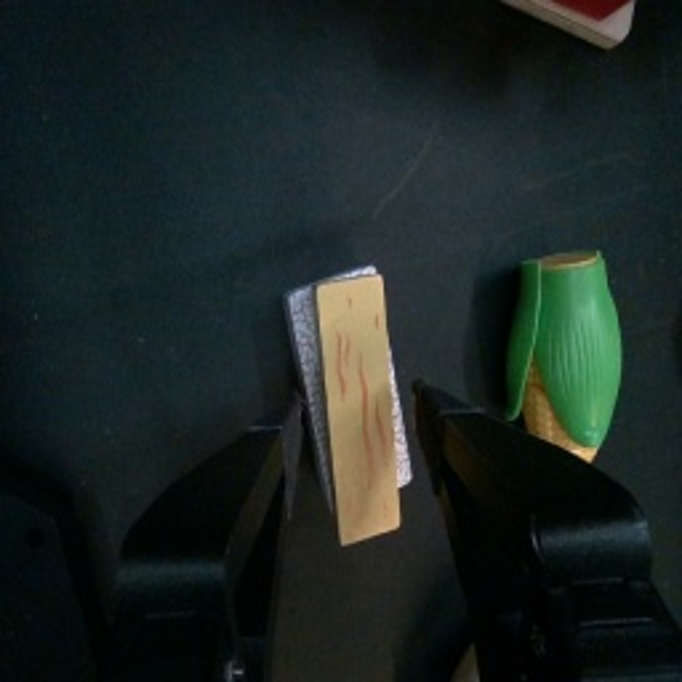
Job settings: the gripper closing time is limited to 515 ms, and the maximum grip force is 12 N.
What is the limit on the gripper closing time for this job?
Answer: 515 ms
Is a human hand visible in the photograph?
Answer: No, none is visible.
Compared with pixel 664,374, is the corn at 563,350 closer to the camera?
Answer: yep
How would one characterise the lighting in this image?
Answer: The lighting is dim, with the dark surface and gripper fingers appearing heavily shadowed.
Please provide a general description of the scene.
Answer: Two dark gripper fingers extend over a dark surface, on either side of a tan rectangular piece with reddish streaks that rests on a textured silver-grey piece. To the right lies a toy ear of corn with a green husk. Part of a red and white object is visible at the upper right edge.
Can you tell if pixel 406,646 is closer to the camera than pixel 147,448?
Answer: nope
